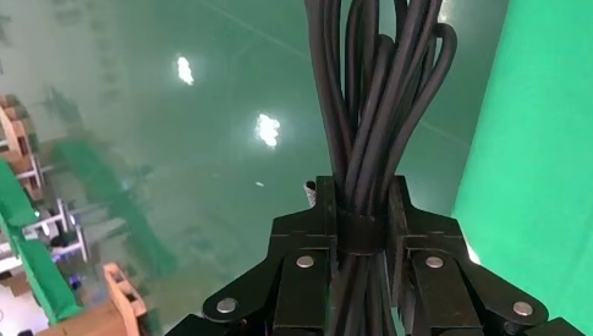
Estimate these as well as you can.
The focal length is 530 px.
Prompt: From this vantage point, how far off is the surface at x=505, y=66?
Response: ~15.9 inches

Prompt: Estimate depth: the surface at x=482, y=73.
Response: ~16.6 inches

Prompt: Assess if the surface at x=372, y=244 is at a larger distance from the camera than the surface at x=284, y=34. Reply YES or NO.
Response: NO

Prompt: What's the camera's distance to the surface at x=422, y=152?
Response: ~19.9 inches

